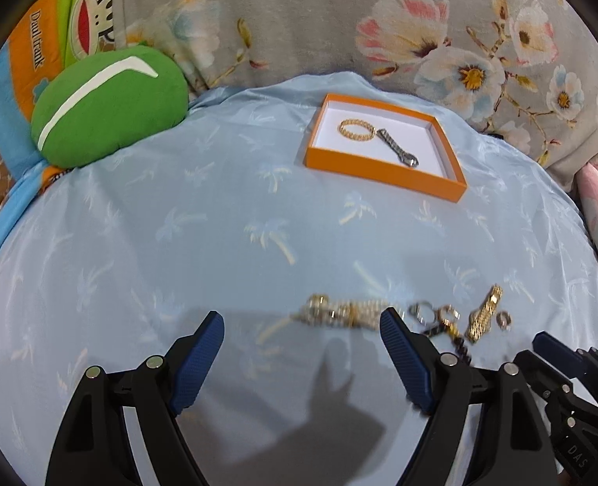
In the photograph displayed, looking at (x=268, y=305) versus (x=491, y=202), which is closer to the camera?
(x=268, y=305)

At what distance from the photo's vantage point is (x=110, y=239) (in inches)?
7.05

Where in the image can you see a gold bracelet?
(355, 129)

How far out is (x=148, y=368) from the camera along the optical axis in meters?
0.062

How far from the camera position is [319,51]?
1.188ft

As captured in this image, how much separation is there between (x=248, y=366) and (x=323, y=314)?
0.184ft

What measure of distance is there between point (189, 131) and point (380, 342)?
0.377m

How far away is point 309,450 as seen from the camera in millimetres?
93

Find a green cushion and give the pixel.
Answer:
[108, 106]

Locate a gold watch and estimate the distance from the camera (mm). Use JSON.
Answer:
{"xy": [484, 315], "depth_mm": 148}

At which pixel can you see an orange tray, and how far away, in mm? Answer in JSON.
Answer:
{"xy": [382, 174], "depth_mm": 262}

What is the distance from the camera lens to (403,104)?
0.362 m

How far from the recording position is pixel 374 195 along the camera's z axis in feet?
0.828

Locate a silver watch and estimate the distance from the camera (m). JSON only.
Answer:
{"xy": [398, 147], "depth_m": 0.318}

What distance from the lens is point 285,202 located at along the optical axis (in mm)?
231

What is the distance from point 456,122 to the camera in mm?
361

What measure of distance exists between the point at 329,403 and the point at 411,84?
553 mm

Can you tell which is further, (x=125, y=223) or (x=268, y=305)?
(x=125, y=223)

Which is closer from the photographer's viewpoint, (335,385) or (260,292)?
(335,385)

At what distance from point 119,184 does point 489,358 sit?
0.428m

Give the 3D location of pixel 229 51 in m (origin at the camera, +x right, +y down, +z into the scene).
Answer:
(-0.144, -0.396, 0.363)

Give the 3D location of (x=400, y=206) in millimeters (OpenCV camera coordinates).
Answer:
(110, -40, 243)

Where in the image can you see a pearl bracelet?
(339, 315)
